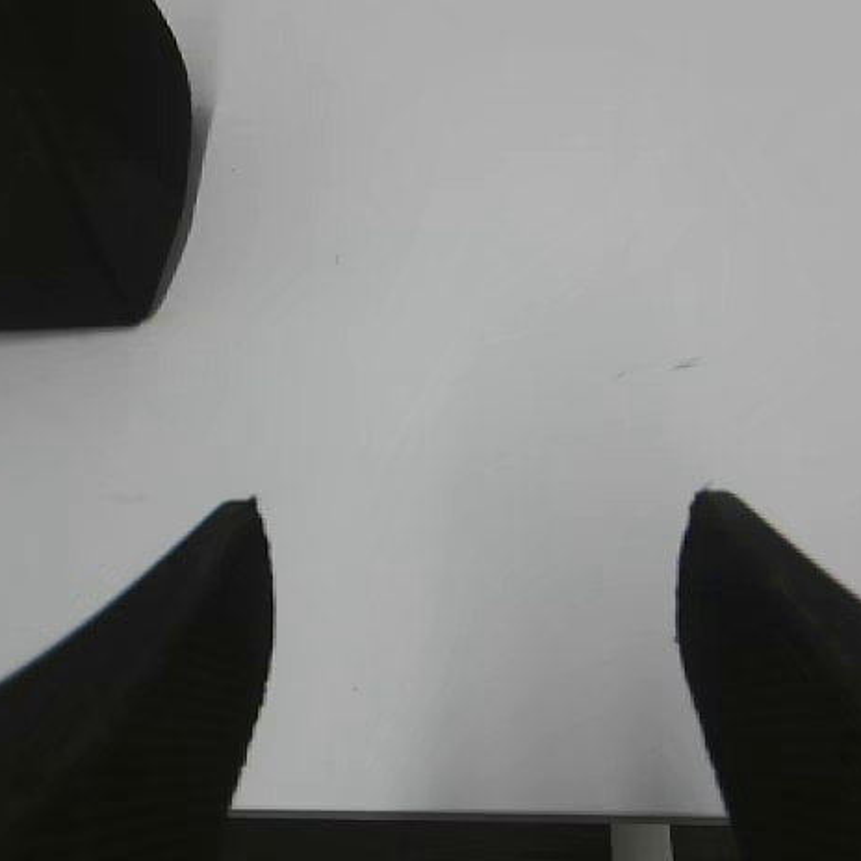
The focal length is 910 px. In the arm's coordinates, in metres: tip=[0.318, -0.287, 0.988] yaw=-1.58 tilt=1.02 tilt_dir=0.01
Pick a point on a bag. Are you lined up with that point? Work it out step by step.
Bag: at (21, 156)
Where the gripper would land if lowered straight down: (486, 825)
Gap right in the image ≈ -0.151 m
Gap up in the image ≈ 0.190 m
Image right, in the arm's axes = (cos(yaw), sin(yaw)) = (cos(-1.58), sin(-1.58)) = (-0.009, -1.000)
Image up, in the arm's axes = (-sin(yaw), cos(yaw)) = (1.000, -0.009)
Move = gap right × image right + gap up × image up = -0.151 × (-0.009, -1.000) + 0.190 × (1.000, -0.009) = (0.191, 0.149) m
Goal = tip + move = (0.318, -0.287) + (0.191, 0.149) = (0.509, -0.138) m
Distance to move = √(0.191² + 0.149²) = 0.242 m
Lined up (within 0.02 m)? 0.242 ≥ 0.02, so no
